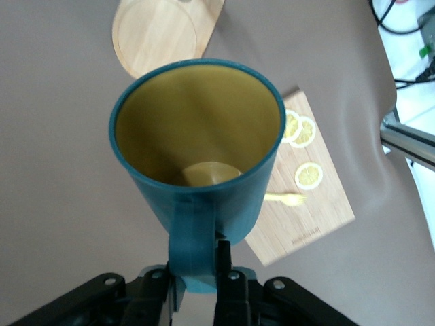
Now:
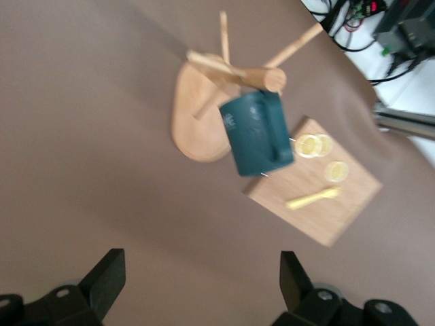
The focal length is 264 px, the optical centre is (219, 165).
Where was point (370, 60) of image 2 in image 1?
[405, 54]
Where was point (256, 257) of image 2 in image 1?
hidden
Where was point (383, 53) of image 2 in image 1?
[421, 53]
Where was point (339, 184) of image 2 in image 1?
[304, 193]
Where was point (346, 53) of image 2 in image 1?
[377, 27]
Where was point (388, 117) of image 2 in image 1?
[396, 133]
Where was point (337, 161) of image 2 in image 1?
[313, 163]
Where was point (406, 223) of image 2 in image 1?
[365, 275]
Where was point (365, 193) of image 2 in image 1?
[332, 219]
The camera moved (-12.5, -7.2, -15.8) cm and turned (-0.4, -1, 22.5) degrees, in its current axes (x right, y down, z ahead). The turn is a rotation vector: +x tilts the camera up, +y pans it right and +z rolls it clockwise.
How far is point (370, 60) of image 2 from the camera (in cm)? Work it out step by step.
In image 1: (405, 54)
Lens distortion: small
With the camera's turn undone = (405, 54) rotated by (0.4, 1, -22.5) degrees = (354, -14)
Disparity in y = -14 - 60 = -74 px
Pixels from centre = -14 - 165 = -179 px
Depth = (focal length * move down - pixels from centre * move ahead) / disparity = (264 * (-7.2) - (-179) * (-15.8)) / (-74) = (-1900.8 - 2828.2) / (-74) = -4729 / (-74) = 63.9 cm
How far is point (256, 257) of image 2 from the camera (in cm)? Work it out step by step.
In image 1: hidden, so can't triangulate
Depth ~ 73.9 cm
